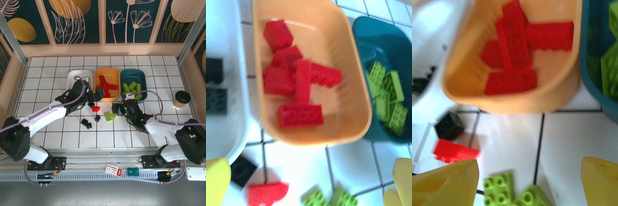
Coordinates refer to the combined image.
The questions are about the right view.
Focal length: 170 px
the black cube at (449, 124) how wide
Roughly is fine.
About 4 centimeters
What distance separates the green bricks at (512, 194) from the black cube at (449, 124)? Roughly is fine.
About 13 centimeters
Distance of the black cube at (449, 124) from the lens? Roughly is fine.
About 23 centimeters
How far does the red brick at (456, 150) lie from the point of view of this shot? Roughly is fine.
About 19 centimeters
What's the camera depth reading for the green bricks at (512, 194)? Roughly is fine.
About 17 centimeters
